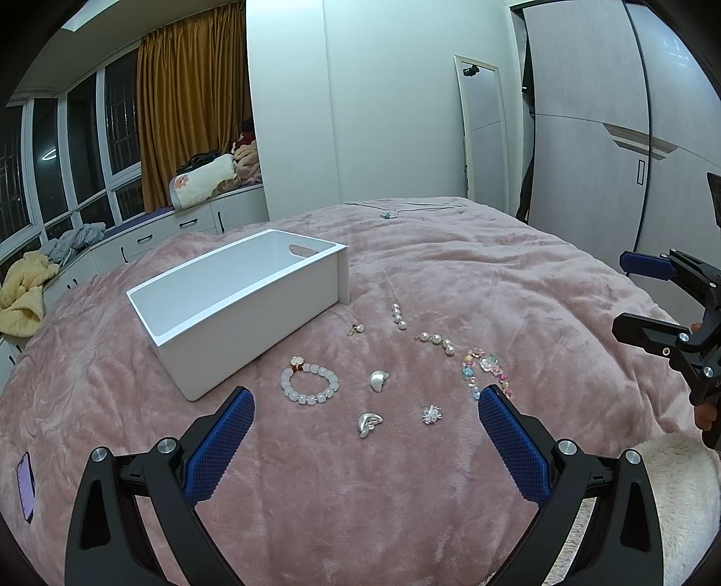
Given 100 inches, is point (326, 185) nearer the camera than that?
Yes
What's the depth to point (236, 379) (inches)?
12 inches
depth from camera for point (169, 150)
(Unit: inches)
56 inches
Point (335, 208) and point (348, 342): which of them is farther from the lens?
Point (335, 208)
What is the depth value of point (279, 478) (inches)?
8 inches
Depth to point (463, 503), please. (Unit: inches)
7 inches
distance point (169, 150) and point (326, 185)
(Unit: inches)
54 inches
